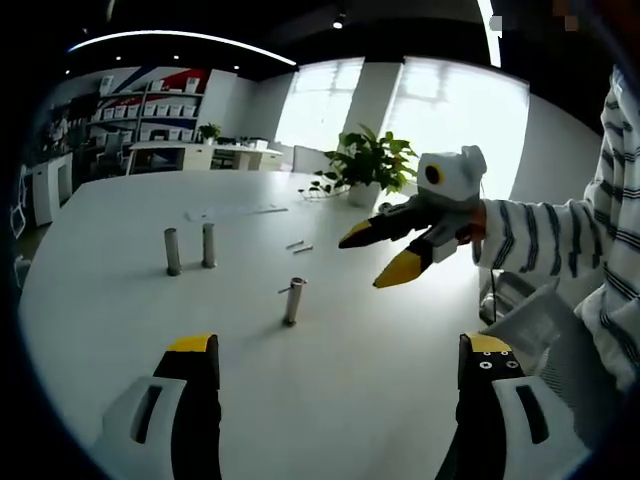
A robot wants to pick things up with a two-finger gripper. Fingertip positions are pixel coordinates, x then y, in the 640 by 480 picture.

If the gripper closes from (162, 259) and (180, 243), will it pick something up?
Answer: Yes

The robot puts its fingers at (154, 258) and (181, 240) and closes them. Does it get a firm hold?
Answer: Yes

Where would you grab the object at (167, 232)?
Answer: [[158, 252], [185, 249]]

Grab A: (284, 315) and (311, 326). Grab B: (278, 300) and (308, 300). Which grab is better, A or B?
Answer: B

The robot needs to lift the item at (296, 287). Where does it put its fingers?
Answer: [[276, 292], [311, 311]]

